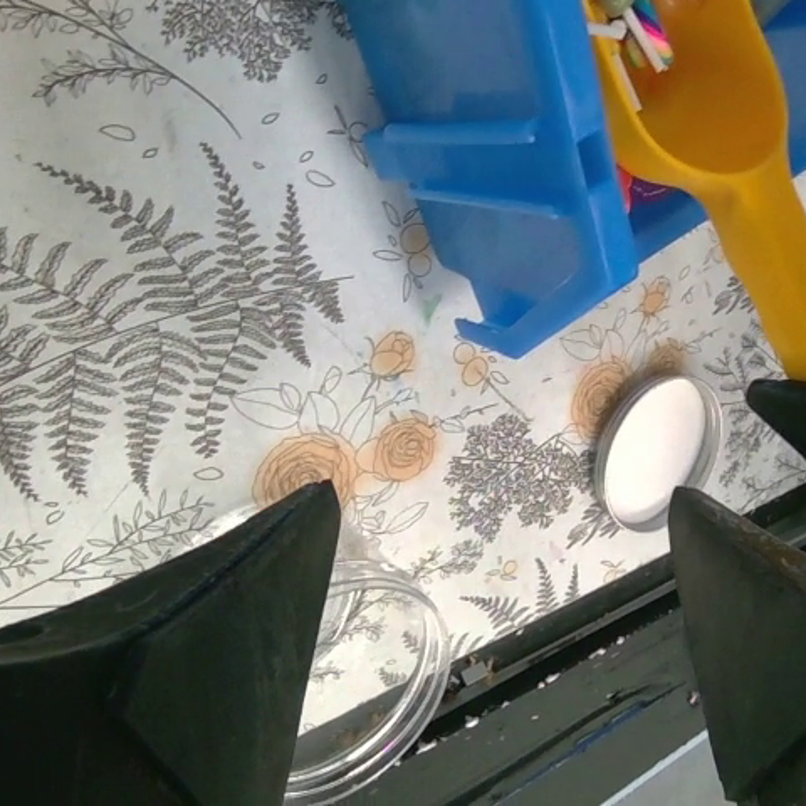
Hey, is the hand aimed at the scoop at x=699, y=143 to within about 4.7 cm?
No.
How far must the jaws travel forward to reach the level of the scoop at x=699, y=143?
The scoop at x=699, y=143: 12.0 cm.
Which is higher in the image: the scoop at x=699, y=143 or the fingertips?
In the image, the scoop at x=699, y=143 appears higher than the fingertips.
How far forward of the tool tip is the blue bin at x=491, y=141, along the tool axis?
About 7.7 cm along the axis.
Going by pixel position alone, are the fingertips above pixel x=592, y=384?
No.
